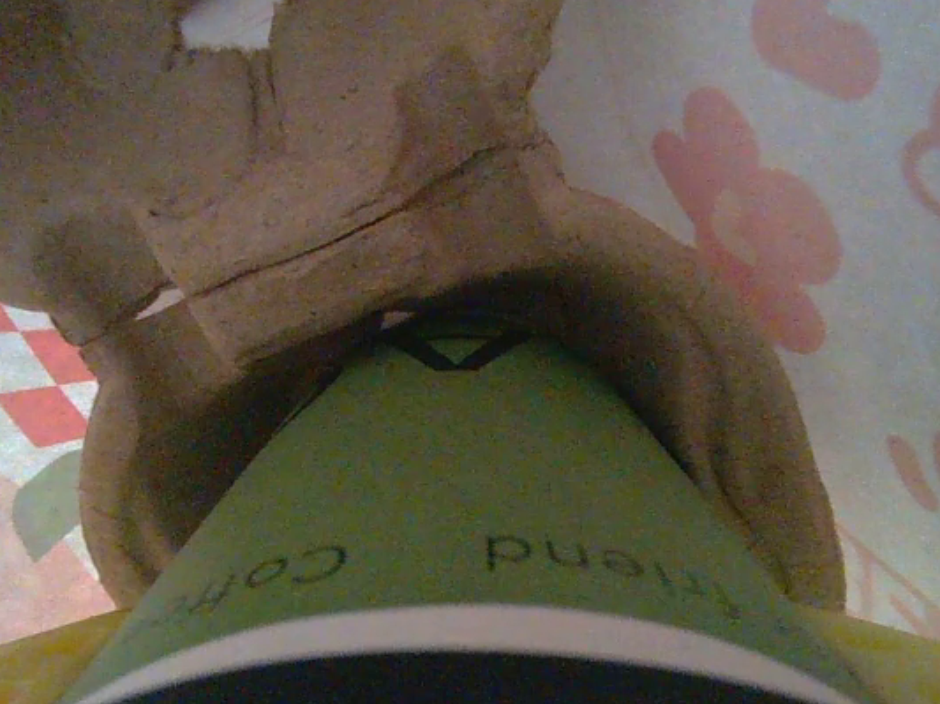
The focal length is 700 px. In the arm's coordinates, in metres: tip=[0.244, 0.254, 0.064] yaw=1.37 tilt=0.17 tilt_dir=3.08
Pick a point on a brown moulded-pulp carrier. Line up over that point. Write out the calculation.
Brown moulded-pulp carrier: pixel (337, 182)
Going straight down, the gripper lands at: (467, 472)
Error right in the image ≈ -0.014 m
Error up in the image ≈ 0.059 m
Image right, in the arm's axes = (cos(yaw), sin(yaw)) = (cos(1.37), sin(1.37)) = (0.199, 0.980)
Image up, in the arm's axes = (-sin(yaw), cos(yaw)) = (-0.980, 0.199)
Move = error right * image right + error up * image up = -0.014 * (0.199, 0.980) + 0.059 * (-0.980, 0.199) = (-0.061, -0.002) m
Goal = tip + move = (0.244, 0.254) + (-0.061, -0.002) = (0.183, 0.252) m
Distance to move = sqrt((-0.061)^2 + (-0.002)^2) = 0.061 m
Lined up before moving (within 0.02 m)? 0.061 >= 0.02, so no
